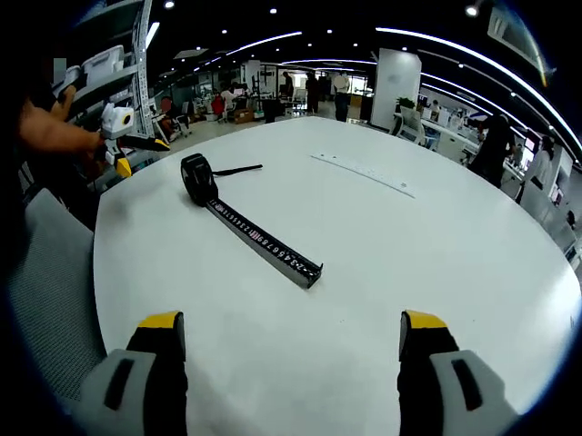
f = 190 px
The scene depth at the spot at pixel (291,91) is 16.0 ft.
Measured from the camera, the spot at pixel (374,104) is 14.3 ft away.
The scene depth at the spot at pixel (145,184) is 1.3 ft.
